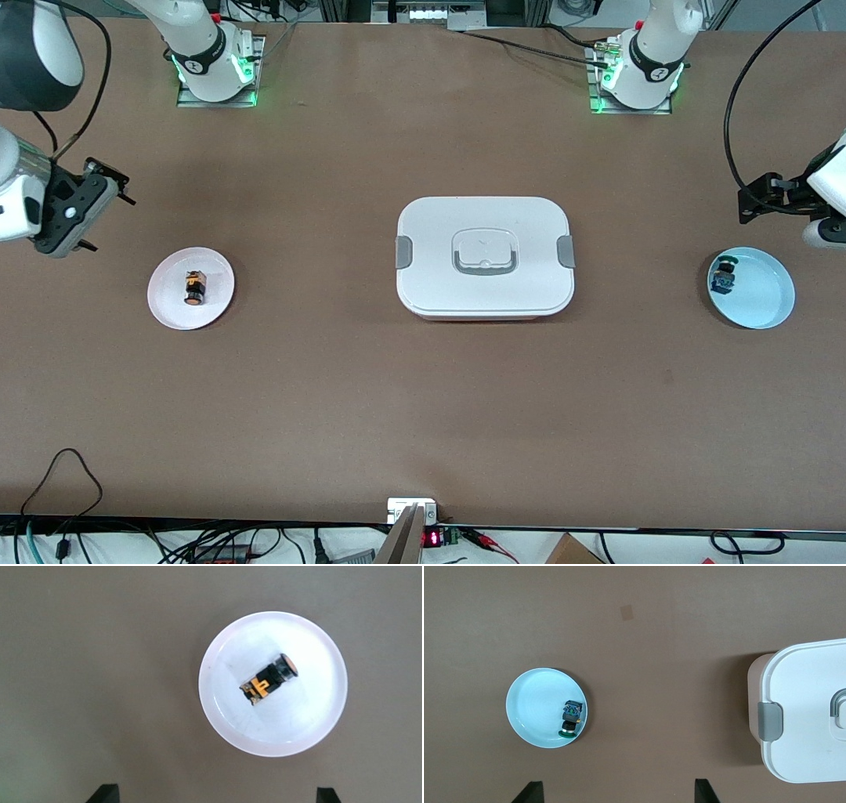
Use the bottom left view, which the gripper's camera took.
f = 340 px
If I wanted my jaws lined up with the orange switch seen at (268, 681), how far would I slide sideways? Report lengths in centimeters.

right by 4.4

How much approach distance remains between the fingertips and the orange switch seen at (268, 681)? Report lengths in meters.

0.239

